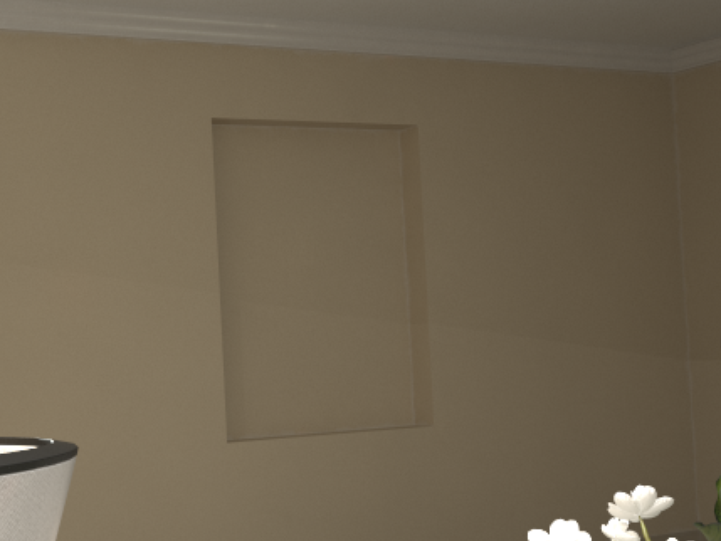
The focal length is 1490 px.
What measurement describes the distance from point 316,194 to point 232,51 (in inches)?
29.7

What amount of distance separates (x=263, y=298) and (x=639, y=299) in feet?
6.56

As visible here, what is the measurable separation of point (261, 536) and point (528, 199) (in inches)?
80.7

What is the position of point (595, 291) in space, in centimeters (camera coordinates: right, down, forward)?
(111, 10, 716)

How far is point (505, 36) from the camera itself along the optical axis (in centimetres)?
693

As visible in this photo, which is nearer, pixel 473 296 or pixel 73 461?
pixel 73 461

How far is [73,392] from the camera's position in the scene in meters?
5.69

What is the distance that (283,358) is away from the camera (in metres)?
6.38

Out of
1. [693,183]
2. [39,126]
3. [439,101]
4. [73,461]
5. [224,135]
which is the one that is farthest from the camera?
[693,183]

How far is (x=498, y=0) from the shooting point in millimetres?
6209

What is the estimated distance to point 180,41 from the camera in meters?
6.03

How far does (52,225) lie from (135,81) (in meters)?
0.69

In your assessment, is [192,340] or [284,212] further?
[284,212]

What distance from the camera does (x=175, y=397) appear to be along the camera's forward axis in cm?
592

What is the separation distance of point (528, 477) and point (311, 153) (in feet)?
5.87

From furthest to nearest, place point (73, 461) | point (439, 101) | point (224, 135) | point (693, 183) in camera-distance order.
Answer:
point (693, 183) > point (439, 101) > point (224, 135) > point (73, 461)

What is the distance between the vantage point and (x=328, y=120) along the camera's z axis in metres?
6.41

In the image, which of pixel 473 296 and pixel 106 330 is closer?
pixel 106 330

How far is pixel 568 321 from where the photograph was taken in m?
7.06

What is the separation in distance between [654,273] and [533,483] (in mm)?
1250

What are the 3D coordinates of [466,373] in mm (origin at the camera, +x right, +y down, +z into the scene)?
(469, 463, 6714)

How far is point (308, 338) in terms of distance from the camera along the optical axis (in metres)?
6.45

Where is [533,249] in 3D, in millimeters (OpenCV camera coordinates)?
(794, -96, 6974)
